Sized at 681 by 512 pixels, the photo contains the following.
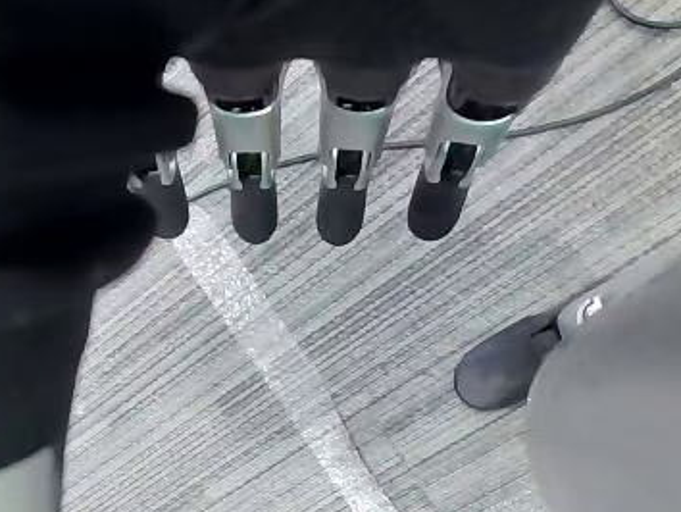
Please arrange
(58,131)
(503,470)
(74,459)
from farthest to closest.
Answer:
(74,459), (503,470), (58,131)

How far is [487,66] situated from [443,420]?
53.0cm

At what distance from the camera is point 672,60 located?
621 millimetres

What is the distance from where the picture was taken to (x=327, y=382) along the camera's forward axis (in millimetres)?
618

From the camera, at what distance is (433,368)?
60.7cm

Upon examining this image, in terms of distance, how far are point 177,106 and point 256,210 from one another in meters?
0.13

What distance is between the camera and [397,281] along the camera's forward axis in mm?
623

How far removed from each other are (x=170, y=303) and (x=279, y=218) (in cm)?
15.9

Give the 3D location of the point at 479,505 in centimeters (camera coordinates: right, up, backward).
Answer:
(14.0, -24.9, -58.1)

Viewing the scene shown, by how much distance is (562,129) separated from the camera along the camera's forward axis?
62.3 cm

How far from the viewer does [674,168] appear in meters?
0.60

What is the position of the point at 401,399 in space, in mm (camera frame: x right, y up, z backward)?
(63, -149, -606)

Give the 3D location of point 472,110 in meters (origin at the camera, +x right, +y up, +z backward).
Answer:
(0.028, 0.031, -0.143)

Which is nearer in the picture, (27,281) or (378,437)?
(27,281)

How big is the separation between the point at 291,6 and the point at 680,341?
6.60 inches

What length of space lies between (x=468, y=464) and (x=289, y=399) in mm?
193

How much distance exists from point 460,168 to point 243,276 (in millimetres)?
501

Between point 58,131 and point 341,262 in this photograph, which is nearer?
point 58,131

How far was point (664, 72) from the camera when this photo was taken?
2.032 feet

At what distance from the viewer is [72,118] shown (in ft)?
0.16

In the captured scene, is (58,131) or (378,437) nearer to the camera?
(58,131)

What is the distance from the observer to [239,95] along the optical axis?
13.8cm

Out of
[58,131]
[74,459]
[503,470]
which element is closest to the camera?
[58,131]
